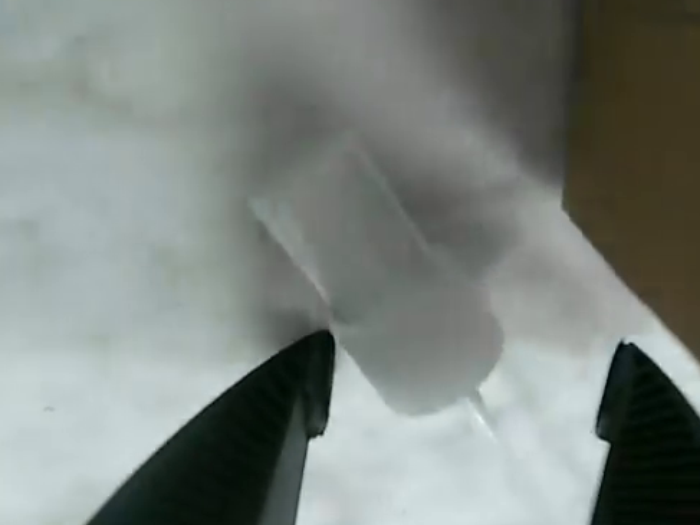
The spot at (114,422) sits 121 mm from the camera.
The distance between the lens and the thin tube seen at (393,297) is 112 mm.
The range from the camera to the spot at (526,299) is 117 mm.
The depth of the spot at (689,439) is 97 mm.
Measured point to point, the thin tube seen at (393,297) and the spot at (689,439) are 52 mm apart.
The spot at (164,432) sits 123 mm from the camera.
The spot at (209,274) is at a depth of 111 mm.
